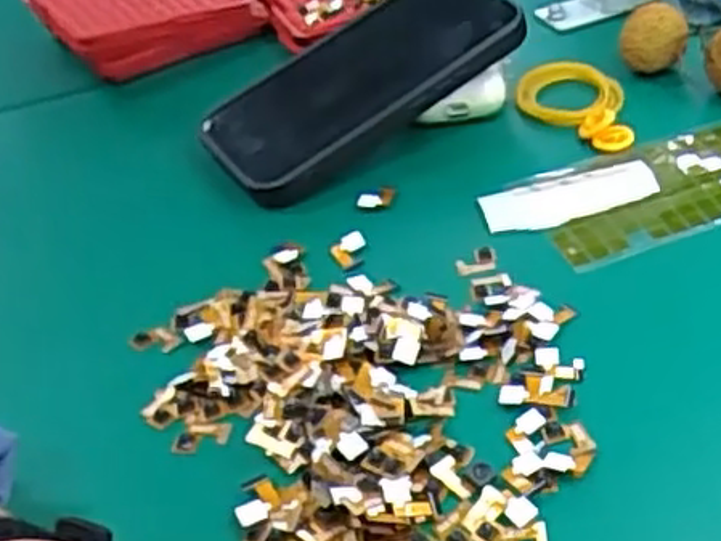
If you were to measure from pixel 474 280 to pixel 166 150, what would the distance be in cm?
19.6

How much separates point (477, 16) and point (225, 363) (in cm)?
21.9

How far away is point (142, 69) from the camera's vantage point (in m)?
0.583

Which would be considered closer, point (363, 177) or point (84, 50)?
point (363, 177)

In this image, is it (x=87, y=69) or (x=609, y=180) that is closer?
(x=609, y=180)

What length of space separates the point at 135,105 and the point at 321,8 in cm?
11.2

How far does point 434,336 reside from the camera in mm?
374

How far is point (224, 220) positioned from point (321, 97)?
7.4 cm

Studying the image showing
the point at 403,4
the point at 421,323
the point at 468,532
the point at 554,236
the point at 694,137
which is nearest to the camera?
the point at 468,532

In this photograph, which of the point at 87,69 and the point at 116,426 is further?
the point at 87,69

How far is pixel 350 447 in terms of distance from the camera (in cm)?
33.3

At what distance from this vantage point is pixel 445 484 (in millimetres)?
322

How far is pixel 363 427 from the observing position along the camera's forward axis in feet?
1.113

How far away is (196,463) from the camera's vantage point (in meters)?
0.347

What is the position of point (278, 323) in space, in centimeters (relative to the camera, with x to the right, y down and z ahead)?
(-3.0, 2.1, 39.0)

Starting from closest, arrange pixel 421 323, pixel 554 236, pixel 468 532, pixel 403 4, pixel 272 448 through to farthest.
pixel 468 532 → pixel 272 448 → pixel 421 323 → pixel 554 236 → pixel 403 4

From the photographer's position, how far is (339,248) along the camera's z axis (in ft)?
1.410

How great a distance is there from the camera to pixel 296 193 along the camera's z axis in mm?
461

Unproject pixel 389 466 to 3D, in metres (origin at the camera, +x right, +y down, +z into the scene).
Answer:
(0.010, 0.065, 0.324)

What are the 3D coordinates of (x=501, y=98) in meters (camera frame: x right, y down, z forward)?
(0.073, -0.087, 0.503)

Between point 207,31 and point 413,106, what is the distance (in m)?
0.150

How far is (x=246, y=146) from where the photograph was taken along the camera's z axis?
18.81 inches

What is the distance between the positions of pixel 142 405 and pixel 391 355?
9.2cm
